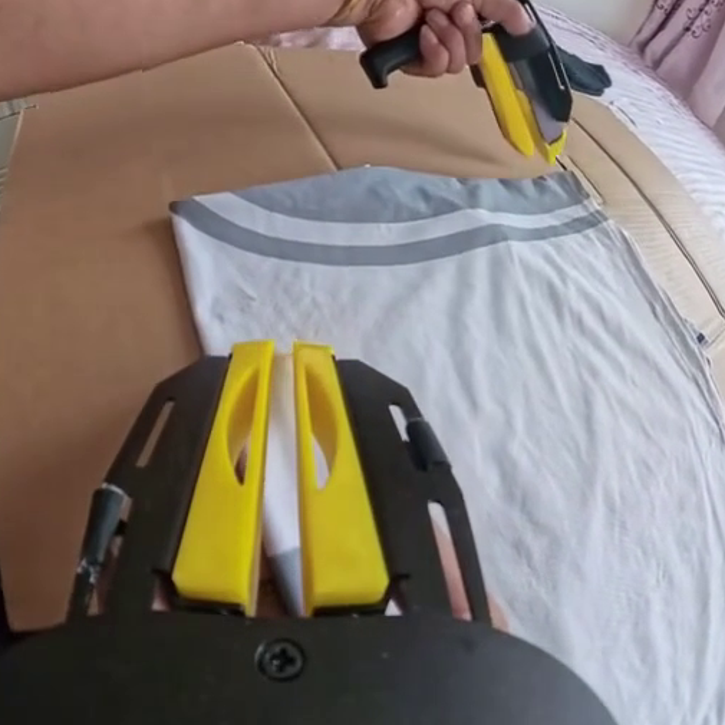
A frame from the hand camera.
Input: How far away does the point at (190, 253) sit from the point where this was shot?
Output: That's 0.268m.
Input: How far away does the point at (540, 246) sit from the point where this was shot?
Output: That's 0.388m.
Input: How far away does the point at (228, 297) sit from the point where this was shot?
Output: That's 0.264m.
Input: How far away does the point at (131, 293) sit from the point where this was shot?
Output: That's 0.252m.
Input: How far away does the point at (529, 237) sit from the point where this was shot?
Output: That's 0.386m.
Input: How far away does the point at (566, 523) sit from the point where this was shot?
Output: That's 0.266m.
